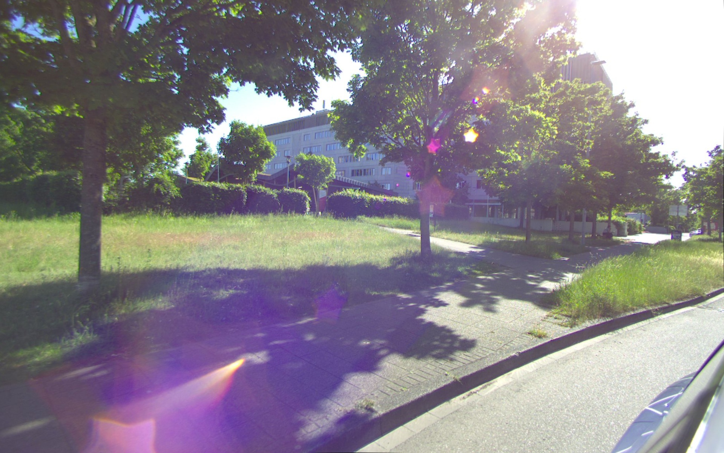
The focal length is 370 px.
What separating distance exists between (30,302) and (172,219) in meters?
14.4

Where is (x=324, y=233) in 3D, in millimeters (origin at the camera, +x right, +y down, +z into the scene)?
(-1451, 462, 16648)

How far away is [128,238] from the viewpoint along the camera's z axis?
38.7ft

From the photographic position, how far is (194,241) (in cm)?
1127

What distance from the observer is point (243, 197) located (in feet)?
74.2

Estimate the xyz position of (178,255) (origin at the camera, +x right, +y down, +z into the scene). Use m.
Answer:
(-4.32, 0.77, 9.03)

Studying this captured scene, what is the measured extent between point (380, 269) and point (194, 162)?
26.4 metres

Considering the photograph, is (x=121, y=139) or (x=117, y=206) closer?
(x=117, y=206)

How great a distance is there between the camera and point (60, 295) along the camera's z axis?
5062 millimetres

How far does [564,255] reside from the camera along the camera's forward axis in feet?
47.7

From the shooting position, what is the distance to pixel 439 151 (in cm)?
1009

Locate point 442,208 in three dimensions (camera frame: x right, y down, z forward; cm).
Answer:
(921, -140, 4053)

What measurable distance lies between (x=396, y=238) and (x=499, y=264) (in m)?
5.28

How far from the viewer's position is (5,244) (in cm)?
961

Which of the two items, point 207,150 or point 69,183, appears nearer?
point 69,183

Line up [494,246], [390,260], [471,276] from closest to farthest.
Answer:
[471,276], [390,260], [494,246]

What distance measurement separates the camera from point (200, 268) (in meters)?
7.78

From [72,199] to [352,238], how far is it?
13.1 meters

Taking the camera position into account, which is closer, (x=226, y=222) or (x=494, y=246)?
(x=494, y=246)

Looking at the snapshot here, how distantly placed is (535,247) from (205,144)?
26752 mm

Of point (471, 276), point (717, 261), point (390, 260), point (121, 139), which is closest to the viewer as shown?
point (471, 276)

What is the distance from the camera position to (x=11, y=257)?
825 centimetres

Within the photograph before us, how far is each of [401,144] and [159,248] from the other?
7422 millimetres
